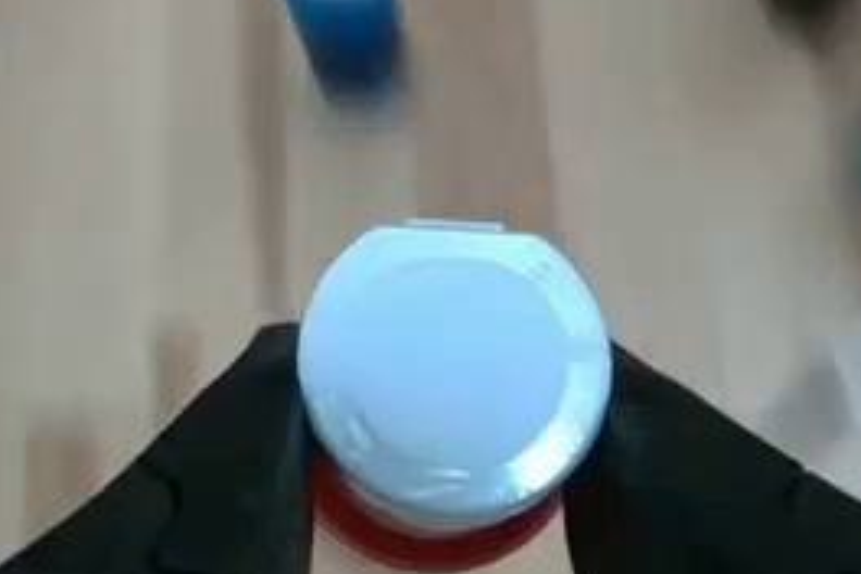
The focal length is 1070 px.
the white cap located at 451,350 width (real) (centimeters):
2.6
